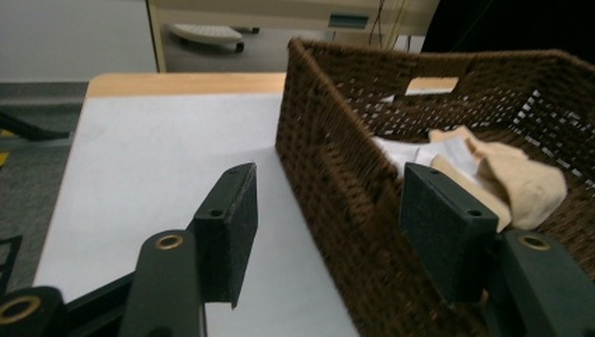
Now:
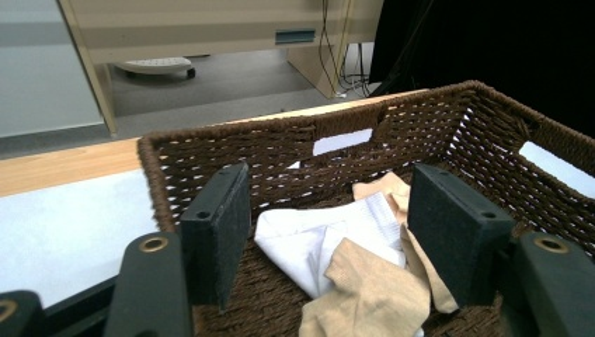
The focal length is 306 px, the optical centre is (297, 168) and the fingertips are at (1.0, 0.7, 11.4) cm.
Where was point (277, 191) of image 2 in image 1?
[370, 120]
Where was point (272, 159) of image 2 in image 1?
[375, 87]
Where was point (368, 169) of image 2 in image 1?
[445, 119]
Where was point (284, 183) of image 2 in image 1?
[378, 112]
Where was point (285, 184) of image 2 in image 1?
[379, 114]
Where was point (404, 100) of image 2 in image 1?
[492, 56]
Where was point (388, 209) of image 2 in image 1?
[465, 150]
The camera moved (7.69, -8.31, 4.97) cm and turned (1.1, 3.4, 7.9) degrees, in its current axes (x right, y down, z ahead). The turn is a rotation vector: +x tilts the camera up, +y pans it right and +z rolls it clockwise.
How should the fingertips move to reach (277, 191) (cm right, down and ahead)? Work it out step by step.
Match in image 1: (370, 120)
Lens distortion: small
Corrected for the turn = (370, 120) rotated by (-1.1, -3.4, -7.9) degrees = (344, 118)
Parallax in y = 118 - 191 = -73 px
Pixels from centre = 118 - 168 = -50 px
Depth = (focal length * move down - pixels from centre * move ahead) / parallax = (306 * (-8.31) - (-50) * 4.97) / (-73) = (-2542.86 - (-248.5)) / (-73) = -2294.36 / (-73) = 31.4 cm
Right of the camera = (x - centre x) * depth / focal length = (277 - 297) * 31.4 / 306 = -2.1 cm
Down from the camera = (y - centre y) * depth / focal length = (191 - 168) * 31.4 / 306 = 2.4 cm
Offset = (right, down, depth) - fingertips = (-2.1, 2.4, 31.4) - (1.0, 0.7, 11.4) = (-3.1, 1.7, 20.0) cm
Between the fingers? no
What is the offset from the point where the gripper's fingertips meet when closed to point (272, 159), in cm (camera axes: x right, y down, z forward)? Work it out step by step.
Match in image 1: (375, 87)
Lens distortion: small
Corrected for the turn = (375, 87) rotated by (-1.1, -3.4, -7.9) degrees = (344, 86)
Parallax in y = 86 - 159 = -73 px
Pixels from centre = 86 - 168 = -82 px
Depth = (focal length * move down - pixels from centre * move ahead) / parallax = (306 * (-8.31) - (-82) * 4.97) / (-73) = (-2542.86 - (-407.54)) / (-73) = -2135.32 / (-73) = 29.3 cm
Right of the camera = (x - centre x) * depth / focal length = (272 - 297) * 29.3 / 306 = -2.4 cm
Down from the camera = (y - centre y) * depth / focal length = (159 - 168) * 29.3 / 306 = -0.9 cm
Offset = (right, down, depth) - fingertips = (-2.4, -0.9, 29.3) - (1.0, 0.7, 11.4) = (-3.4, -1.6, 17.9) cm
Between the fingers? no
